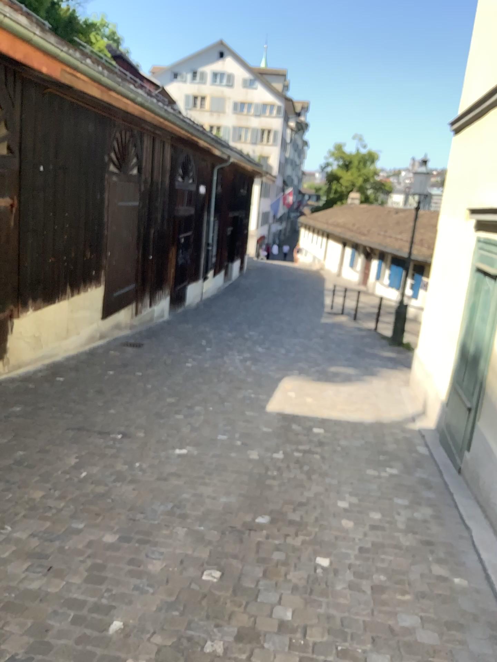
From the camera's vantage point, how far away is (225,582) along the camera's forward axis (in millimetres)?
2686

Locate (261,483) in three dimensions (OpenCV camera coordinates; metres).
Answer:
(0.09, 1.11, 4.01)

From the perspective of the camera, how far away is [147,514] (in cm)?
334

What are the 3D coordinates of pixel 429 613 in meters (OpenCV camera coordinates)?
(0.83, 1.31, 2.58)

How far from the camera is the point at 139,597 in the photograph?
8.21 feet

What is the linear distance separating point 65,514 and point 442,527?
231cm

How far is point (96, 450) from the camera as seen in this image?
4363mm

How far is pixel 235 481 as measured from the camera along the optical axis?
4.02 metres

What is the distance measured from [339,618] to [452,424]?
274 cm

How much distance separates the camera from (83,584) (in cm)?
256

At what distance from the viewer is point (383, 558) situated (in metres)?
3.06

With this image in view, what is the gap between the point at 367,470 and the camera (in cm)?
441

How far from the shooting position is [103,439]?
15.1 ft

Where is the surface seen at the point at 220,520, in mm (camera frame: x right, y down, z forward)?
(-178, 1150, 3359)

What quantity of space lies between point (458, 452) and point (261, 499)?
1814 mm
